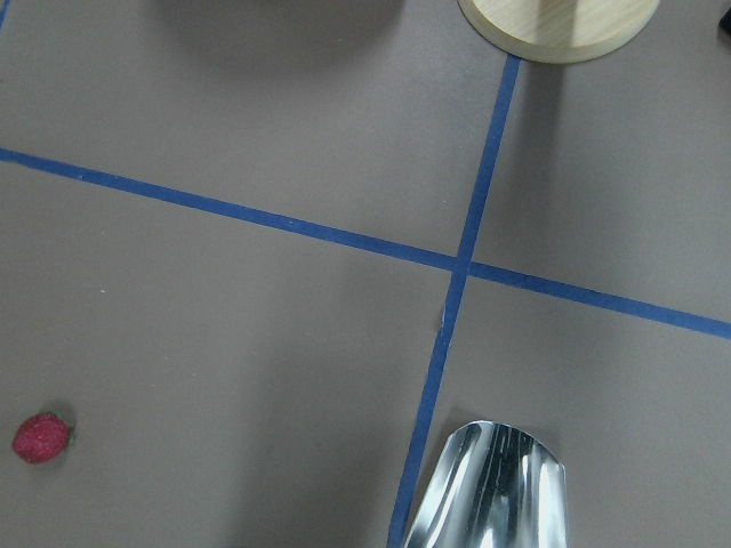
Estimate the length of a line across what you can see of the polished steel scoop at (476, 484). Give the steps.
Real size ≈ 8.1 cm
Edges: (428, 484), (564, 484)
Size in the image = 564 − 428 = 136 px
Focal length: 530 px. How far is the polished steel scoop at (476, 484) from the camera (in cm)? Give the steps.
Depth = focal length × real size / size in the image = 530 × 8.1 / 136 = 31.6 cm
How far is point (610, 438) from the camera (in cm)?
33.0
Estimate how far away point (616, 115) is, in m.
0.363
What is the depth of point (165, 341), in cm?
36.4
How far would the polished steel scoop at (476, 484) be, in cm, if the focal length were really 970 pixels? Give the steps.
Depth = focal length × real size / size in the image = 970 × 8.1 / 136 = 57.8 cm
